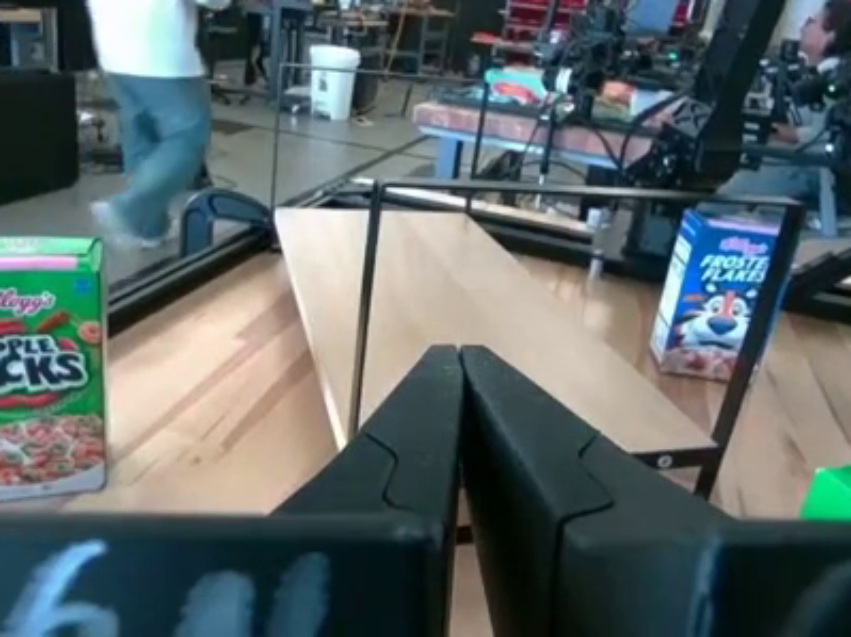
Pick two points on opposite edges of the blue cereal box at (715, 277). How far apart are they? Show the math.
Physical size: about 12.5 cm
Endpoints: (690, 374), (731, 219)
Apparent size = sqrt((731 - 690)^2 + (374 - 219)^2) = 160 px
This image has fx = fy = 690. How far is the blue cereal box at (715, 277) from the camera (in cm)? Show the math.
Distance from the camera = focal length * physical size / apparent size = 690 * 12.5 / 160 = 53.9 cm
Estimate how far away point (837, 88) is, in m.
1.61
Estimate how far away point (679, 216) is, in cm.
70.4
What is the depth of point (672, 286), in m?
0.53
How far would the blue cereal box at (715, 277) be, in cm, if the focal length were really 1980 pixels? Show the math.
Distance from the camera = focal length * physical size / apparent size = 1980 * 12.5 / 160 = 154.7 cm
